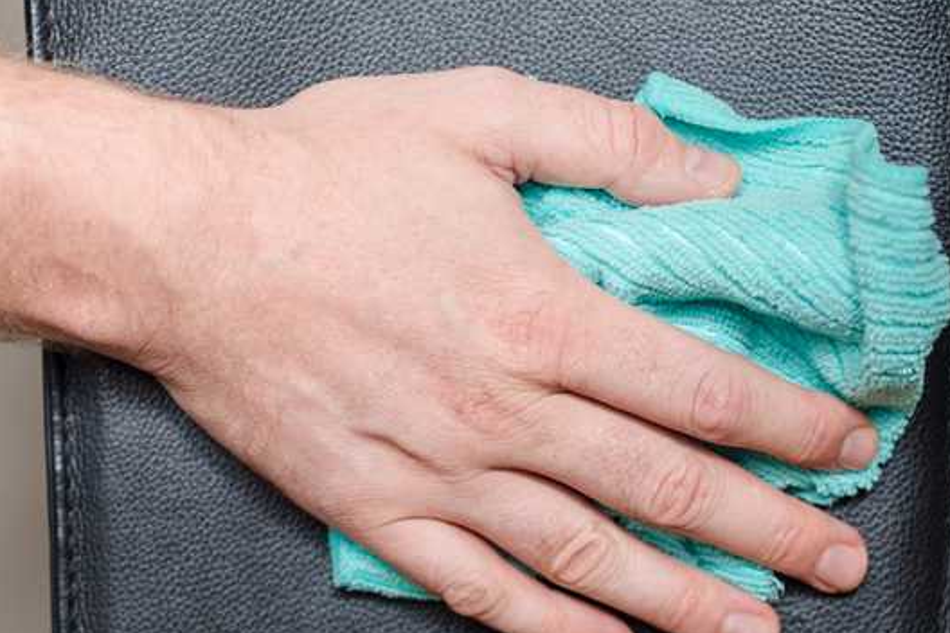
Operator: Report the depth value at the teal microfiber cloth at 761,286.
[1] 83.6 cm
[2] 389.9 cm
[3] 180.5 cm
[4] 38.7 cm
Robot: 1
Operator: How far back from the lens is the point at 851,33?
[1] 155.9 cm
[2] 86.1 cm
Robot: 2
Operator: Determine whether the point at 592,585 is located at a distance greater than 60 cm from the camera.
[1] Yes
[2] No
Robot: 1
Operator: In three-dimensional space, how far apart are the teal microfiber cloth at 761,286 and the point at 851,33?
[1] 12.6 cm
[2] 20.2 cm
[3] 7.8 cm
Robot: 3
